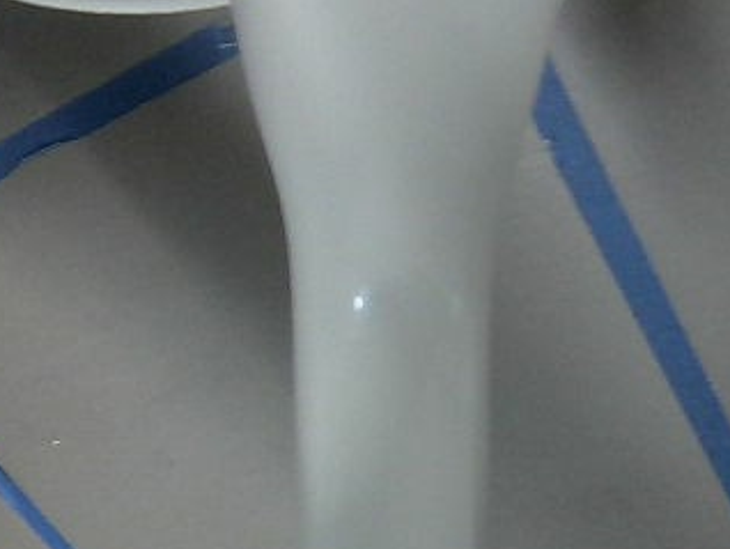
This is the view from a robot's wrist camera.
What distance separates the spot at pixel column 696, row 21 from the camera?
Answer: Looks like 9.1 inches.
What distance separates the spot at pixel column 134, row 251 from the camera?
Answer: Looks like 12.0 inches.
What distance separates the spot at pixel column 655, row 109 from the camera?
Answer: Looks like 9.6 inches.
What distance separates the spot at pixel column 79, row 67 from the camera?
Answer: Looks like 10.7 inches.
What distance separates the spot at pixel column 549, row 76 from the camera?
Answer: Looks like 9.7 inches.
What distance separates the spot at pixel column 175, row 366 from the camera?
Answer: Looks like 12.9 inches.
